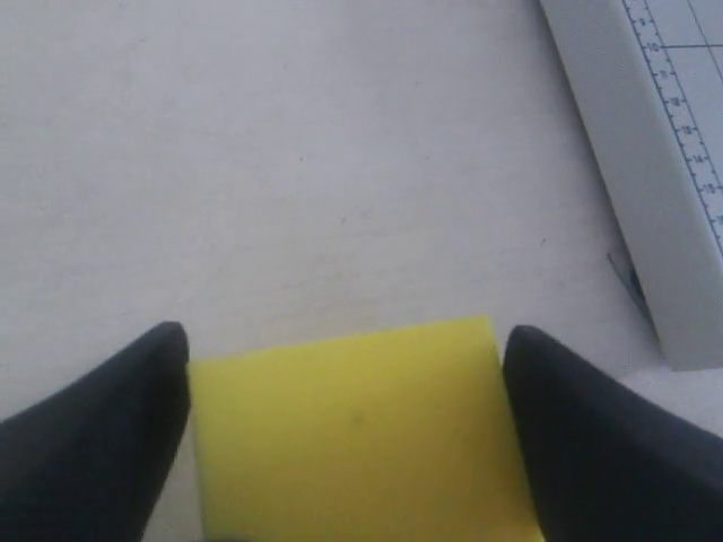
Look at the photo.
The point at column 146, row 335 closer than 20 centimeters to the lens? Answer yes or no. Yes.
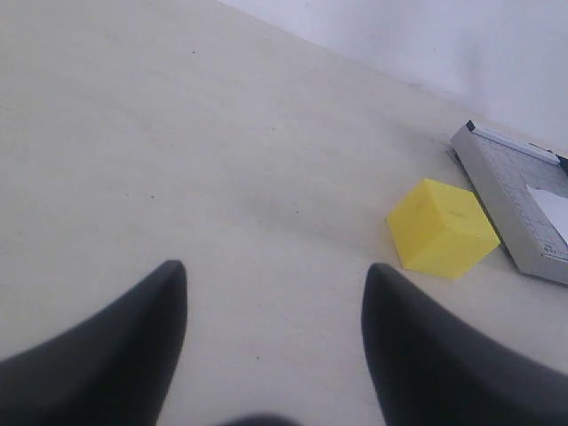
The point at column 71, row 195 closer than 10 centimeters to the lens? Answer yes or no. No.
